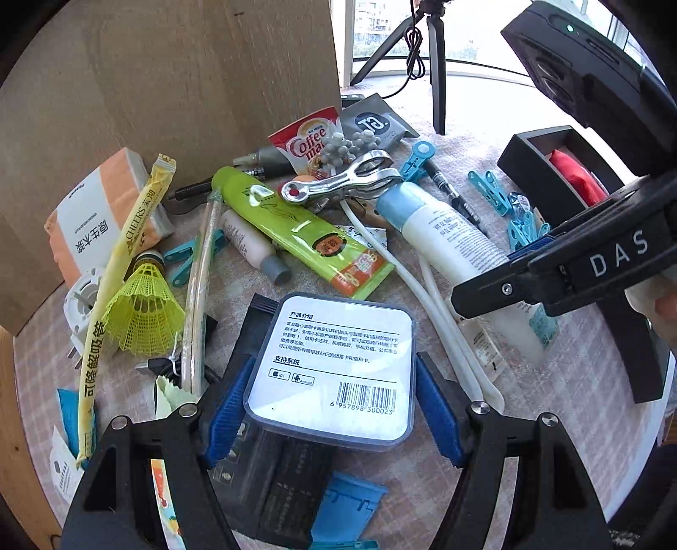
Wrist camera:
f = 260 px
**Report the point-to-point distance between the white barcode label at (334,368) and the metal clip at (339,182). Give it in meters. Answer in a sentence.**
It's about 0.117 m.

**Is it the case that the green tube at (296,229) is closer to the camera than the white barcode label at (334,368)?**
No

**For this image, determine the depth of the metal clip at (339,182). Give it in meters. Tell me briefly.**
Close to 0.161 m.

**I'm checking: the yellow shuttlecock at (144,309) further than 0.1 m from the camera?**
Yes

